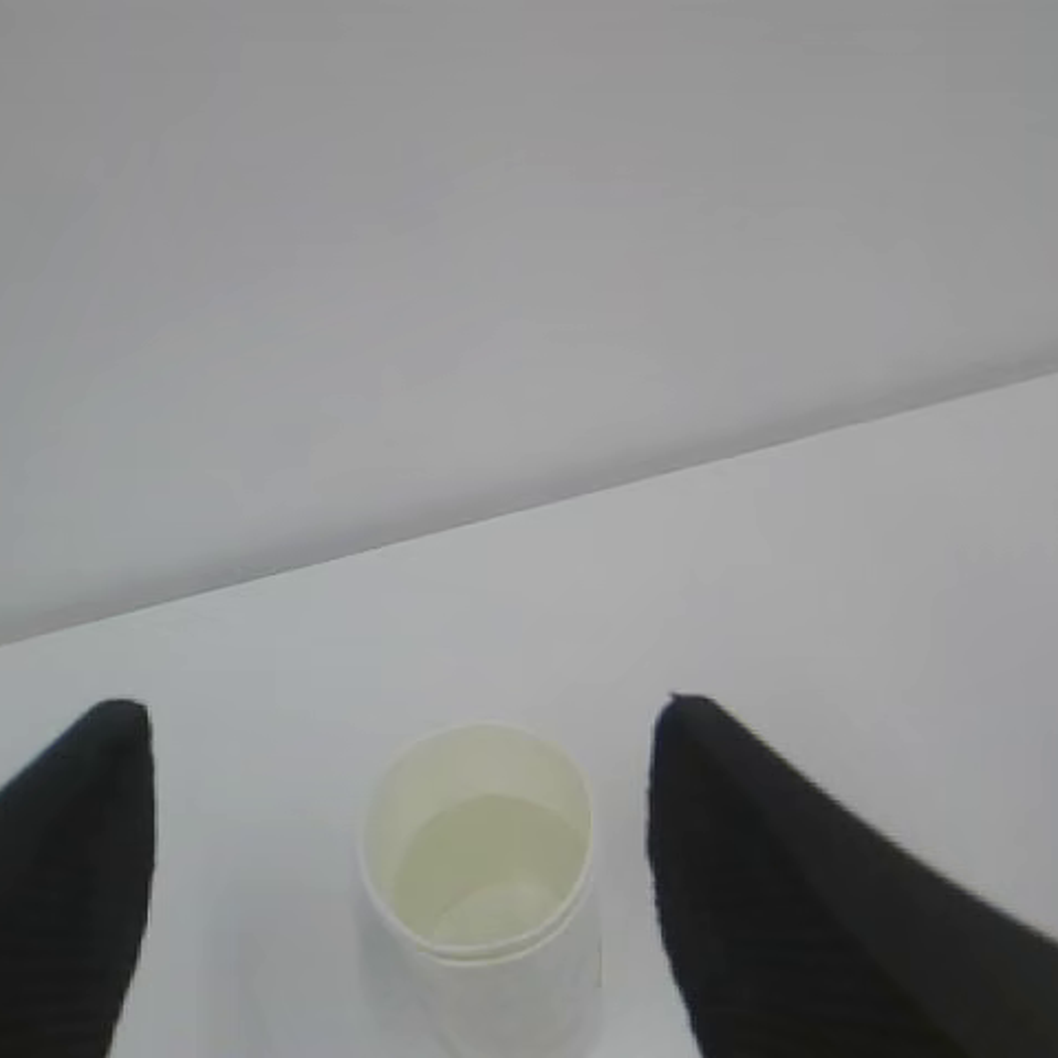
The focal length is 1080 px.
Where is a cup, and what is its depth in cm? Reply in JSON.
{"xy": [477, 854], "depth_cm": 34.4}
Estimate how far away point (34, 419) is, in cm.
50.2
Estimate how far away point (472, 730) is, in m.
0.325
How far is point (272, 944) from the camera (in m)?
0.379
